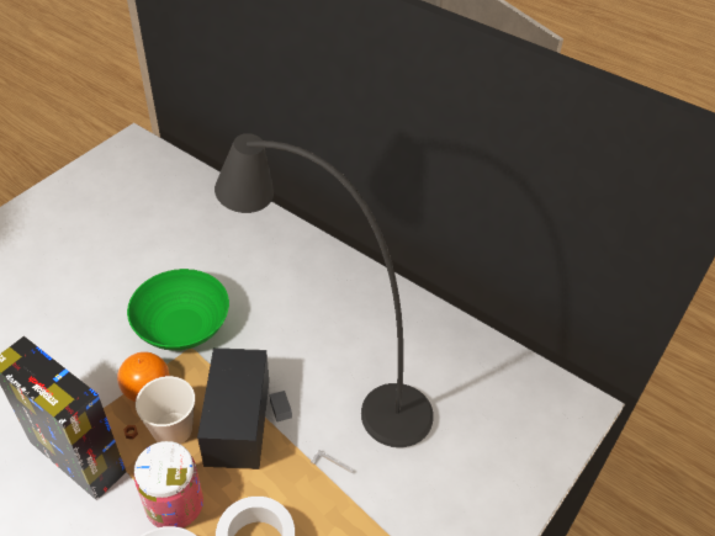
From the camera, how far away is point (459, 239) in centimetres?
142.9

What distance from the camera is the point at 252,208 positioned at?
3.529ft

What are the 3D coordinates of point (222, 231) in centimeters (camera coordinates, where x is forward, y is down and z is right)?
(153.8, -7.2, -26.4)

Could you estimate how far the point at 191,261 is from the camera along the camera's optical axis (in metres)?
1.48

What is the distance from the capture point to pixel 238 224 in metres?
1.55

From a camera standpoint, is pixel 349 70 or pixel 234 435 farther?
pixel 349 70

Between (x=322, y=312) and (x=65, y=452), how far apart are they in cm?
50.5

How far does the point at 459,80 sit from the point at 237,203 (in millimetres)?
403

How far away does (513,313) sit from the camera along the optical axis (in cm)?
145.6

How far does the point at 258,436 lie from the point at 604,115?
0.67 metres

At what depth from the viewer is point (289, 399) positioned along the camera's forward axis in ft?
4.21

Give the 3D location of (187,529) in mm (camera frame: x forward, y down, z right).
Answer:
(1125, 374, -243)

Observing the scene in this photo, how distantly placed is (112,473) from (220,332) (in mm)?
315

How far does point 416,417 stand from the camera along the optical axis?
4.099ft

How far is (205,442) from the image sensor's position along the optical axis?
113.9 centimetres
